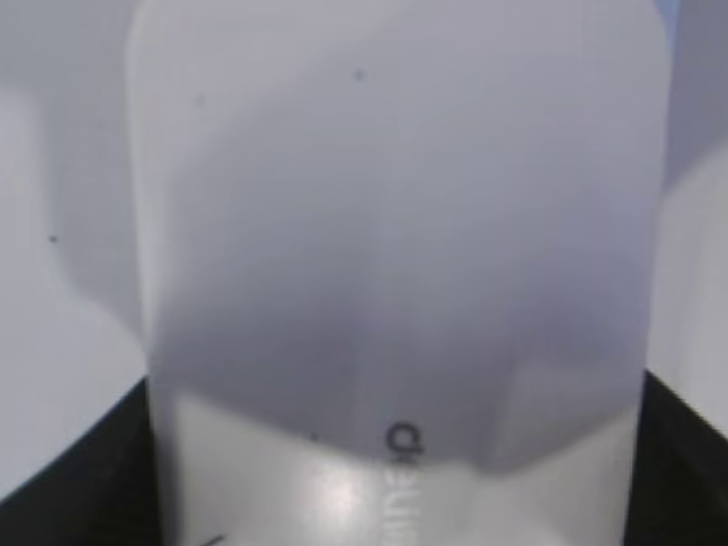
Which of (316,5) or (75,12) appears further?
(75,12)

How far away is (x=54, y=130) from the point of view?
0.378 ft

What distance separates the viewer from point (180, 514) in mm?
102

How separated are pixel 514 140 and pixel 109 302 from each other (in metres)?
0.070

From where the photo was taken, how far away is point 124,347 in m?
0.128

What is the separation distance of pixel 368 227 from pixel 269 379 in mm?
22

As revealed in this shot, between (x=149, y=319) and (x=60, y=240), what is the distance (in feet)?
0.116

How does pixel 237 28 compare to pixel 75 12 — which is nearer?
pixel 237 28

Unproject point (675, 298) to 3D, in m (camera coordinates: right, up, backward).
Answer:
(0.057, -0.005, -0.143)

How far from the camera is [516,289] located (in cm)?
9.3

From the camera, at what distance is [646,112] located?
3.48 inches

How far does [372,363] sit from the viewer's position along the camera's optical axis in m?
0.095

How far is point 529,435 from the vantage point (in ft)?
0.324

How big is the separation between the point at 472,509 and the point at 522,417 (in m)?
0.014

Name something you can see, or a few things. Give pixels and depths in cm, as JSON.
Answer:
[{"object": "eraser", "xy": [393, 161], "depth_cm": 8.9}]

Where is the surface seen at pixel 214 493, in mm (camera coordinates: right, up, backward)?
(-18, -27, -101)

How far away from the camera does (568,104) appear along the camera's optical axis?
0.289ft
